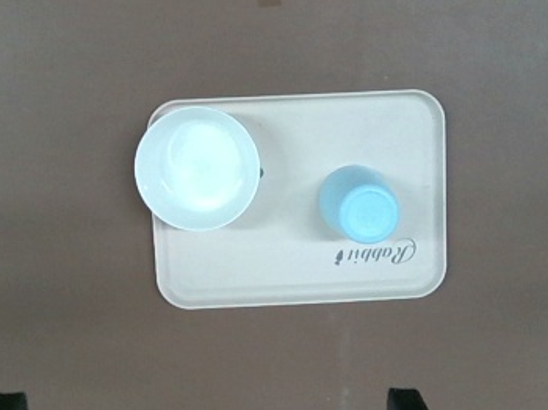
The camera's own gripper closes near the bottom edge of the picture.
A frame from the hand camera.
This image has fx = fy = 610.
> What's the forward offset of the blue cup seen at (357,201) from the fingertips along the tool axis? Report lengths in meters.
0.393
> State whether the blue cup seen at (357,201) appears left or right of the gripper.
right
